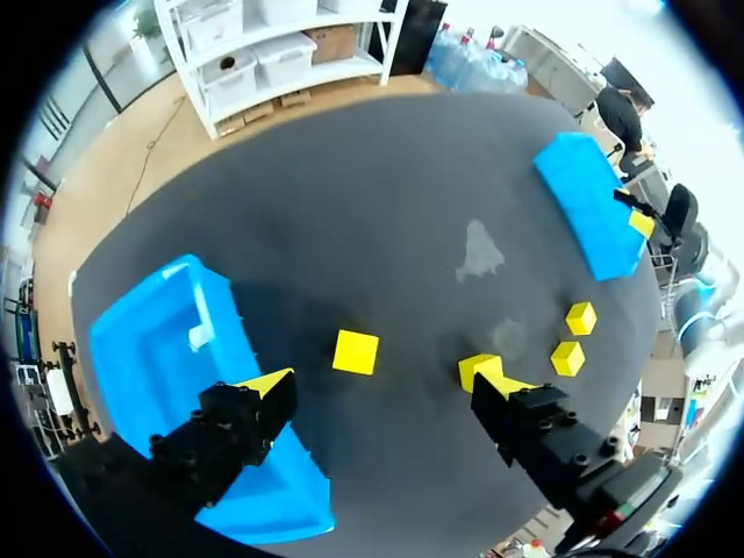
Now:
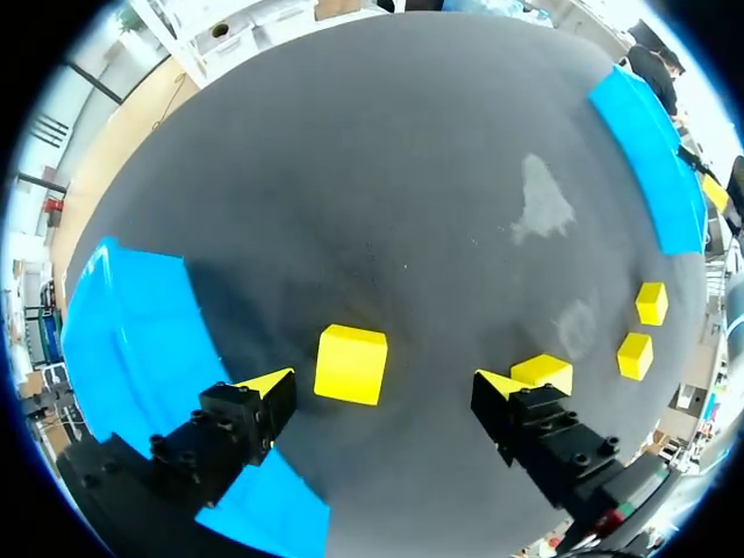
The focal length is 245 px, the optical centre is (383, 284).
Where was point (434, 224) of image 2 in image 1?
[404, 270]
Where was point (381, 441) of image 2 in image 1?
[370, 415]
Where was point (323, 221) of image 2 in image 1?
[335, 264]
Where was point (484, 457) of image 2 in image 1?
[446, 434]
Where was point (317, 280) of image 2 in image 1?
[330, 302]
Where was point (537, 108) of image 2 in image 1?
[485, 180]
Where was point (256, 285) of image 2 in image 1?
[287, 303]
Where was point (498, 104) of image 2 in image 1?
[454, 181]
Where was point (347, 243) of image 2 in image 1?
[350, 279]
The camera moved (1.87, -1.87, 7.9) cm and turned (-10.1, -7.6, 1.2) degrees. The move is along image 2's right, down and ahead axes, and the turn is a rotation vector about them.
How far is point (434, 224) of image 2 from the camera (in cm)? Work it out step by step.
Match in image 1: (404, 270)
Lens distortion: small
Without the rotation = (404, 270) rotated by (10.1, 7.6, -1.2) degrees = (438, 224)
Disparity in x = 438 - 434 = 4 px, too small to triangulate
Depth by eye ≈ 13.6 cm
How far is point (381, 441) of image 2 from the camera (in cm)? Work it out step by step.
Match in image 1: (370, 415)
Lens distortion: too large to triangulate
Depth by eye ≈ 13.2 cm
